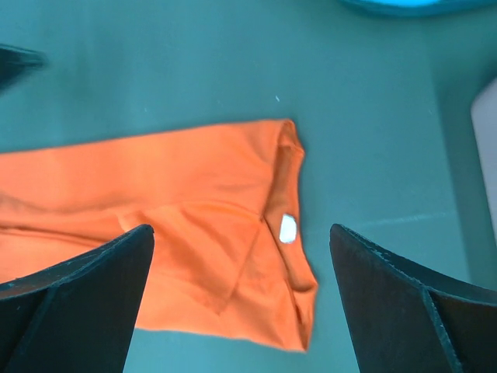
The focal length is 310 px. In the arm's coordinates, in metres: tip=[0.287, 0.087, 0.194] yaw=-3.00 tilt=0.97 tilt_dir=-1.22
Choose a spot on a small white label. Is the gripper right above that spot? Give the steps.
Small white label: pixel (289, 224)
Going straight down, the gripper lands at: (291, 218)
Gap right in the picture ≈ -0.003 m
Gap up in the picture ≈ -0.007 m
Picture right, in the arm's axes = (cos(yaw), sin(yaw)) = (cos(-3.00), sin(-3.00)) = (-0.990, -0.141)
Picture up, in the arm's axes = (-sin(yaw), cos(yaw)) = (0.141, -0.990)
Move = gap right × picture right + gap up × picture up = -0.003 × (-0.990, -0.141) + (-0.007) × (0.141, -0.990) = (0.002, 0.007) m
Target = tip + move = (0.287, 0.087) + (0.002, 0.007) = (0.289, 0.094) m
Distance to move = √(0.002² + 0.007²) = 0.007 m
Lined up (within 0.02 m)? 0.007 < 0.02, so yes
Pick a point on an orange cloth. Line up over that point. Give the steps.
Orange cloth: pixel (213, 188)
Going straight down, the gripper lands at: (291, 218)
Gap right in the picture ≈ -0.084 m
Gap up in the picture ≈ 0.031 m
Picture right, in the arm's axes = (cos(yaw), sin(yaw)) = (cos(-3.00), sin(-3.00)) = (-0.990, -0.141)
Picture up, in the arm's axes = (-sin(yaw), cos(yaw)) = (0.141, -0.990)
Move = gap right × picture right + gap up × picture up = -0.084 × (-0.990, -0.141) + 0.031 × (0.141, -0.990) = (0.088, -0.019) m
Target = tip + move = (0.287, 0.087) + (0.088, -0.019) = (0.375, 0.068) m
Distance to move = √(0.088² + (-0.019)²) = 0.090 m
Lined up to begin with (within 0.02 m)? 0.090 ≥ 0.02, so no
